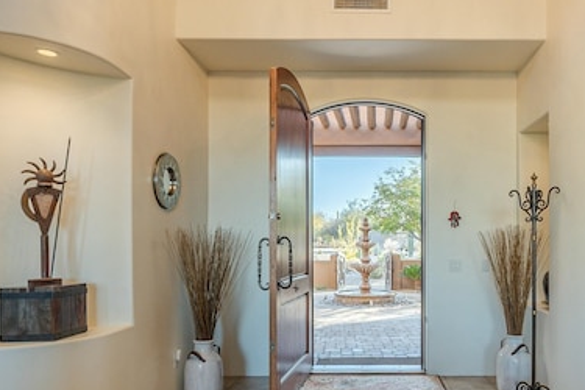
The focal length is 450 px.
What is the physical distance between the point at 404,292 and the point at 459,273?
6939 mm

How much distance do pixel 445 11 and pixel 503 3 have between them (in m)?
0.49

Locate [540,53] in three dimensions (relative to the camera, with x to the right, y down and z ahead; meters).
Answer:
(2.14, -1.22, 3.69)

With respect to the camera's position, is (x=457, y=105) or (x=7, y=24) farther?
(x=457, y=105)

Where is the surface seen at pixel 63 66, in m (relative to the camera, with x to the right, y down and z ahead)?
(-1.39, -0.78, 3.22)

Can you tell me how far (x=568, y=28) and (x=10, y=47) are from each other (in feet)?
12.1

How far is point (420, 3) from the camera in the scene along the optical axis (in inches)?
149

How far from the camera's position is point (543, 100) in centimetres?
359

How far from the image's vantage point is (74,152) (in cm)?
328

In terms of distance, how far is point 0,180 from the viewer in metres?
3.04

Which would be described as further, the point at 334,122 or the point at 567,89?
the point at 334,122

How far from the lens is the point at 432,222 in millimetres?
4237

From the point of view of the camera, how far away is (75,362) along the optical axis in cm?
275

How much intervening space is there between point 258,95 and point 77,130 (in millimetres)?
1833

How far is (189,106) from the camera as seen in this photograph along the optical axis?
430 centimetres

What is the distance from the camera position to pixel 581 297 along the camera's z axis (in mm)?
2895

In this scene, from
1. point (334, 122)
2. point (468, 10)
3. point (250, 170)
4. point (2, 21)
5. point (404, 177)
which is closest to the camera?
point (2, 21)

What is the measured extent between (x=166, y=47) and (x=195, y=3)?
50cm

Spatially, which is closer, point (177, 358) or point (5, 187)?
point (5, 187)

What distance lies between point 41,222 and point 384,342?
413cm

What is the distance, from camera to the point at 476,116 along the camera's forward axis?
430 cm

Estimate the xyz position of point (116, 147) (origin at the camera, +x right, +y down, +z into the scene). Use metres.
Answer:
(-1.13, -0.30, 3.29)

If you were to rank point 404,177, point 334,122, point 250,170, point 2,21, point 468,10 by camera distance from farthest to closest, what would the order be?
point 404,177 > point 334,122 > point 250,170 > point 468,10 > point 2,21
